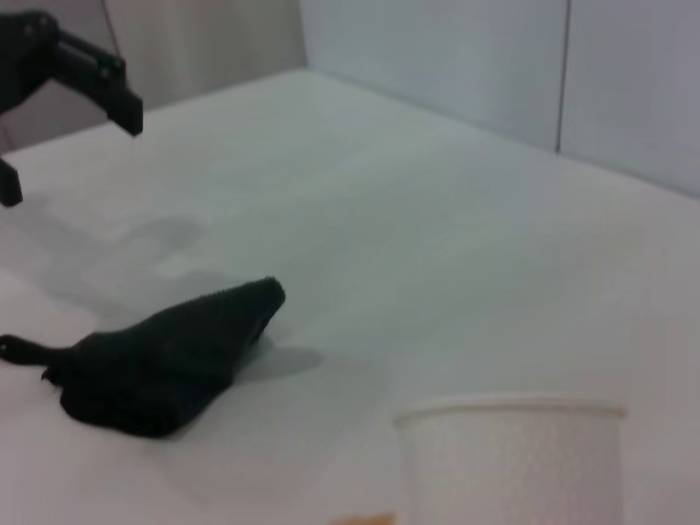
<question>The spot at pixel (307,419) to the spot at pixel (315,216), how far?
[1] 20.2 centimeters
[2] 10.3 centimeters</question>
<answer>[1] 20.2 centimeters</answer>
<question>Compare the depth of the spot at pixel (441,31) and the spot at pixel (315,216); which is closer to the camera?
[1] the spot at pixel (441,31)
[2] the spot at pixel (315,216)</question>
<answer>[2] the spot at pixel (315,216)</answer>
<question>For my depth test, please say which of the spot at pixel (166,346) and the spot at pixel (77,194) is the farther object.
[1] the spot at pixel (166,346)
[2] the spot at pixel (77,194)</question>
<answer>[2] the spot at pixel (77,194)</answer>
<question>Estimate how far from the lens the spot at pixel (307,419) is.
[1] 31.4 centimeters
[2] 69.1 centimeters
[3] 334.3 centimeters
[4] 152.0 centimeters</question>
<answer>[1] 31.4 centimeters</answer>
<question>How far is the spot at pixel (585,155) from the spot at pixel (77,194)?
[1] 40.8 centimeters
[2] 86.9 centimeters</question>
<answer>[1] 40.8 centimeters</answer>
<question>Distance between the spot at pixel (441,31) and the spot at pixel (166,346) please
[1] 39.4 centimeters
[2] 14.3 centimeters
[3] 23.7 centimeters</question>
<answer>[1] 39.4 centimeters</answer>
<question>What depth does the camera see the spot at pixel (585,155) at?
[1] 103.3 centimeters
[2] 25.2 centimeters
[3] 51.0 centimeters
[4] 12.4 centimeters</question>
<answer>[3] 51.0 centimeters</answer>
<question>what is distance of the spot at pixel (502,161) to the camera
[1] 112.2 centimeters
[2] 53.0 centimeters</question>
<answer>[2] 53.0 centimeters</answer>
